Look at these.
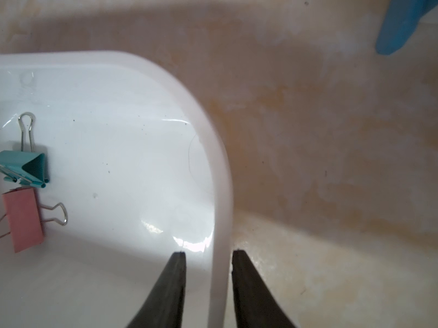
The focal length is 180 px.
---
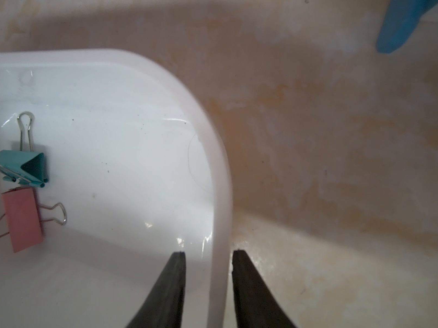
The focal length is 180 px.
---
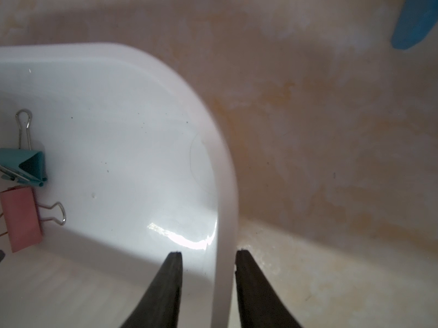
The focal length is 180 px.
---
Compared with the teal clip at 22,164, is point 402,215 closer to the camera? Yes
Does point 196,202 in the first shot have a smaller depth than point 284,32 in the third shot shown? No
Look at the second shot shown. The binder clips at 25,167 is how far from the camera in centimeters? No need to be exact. 15cm
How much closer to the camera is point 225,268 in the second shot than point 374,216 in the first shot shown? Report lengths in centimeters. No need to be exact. 4cm
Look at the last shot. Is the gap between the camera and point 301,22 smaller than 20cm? Yes
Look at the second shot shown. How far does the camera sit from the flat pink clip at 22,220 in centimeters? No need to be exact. 16cm
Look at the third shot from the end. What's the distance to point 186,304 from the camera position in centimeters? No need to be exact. 14cm
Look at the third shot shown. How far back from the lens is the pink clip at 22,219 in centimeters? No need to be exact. 16cm
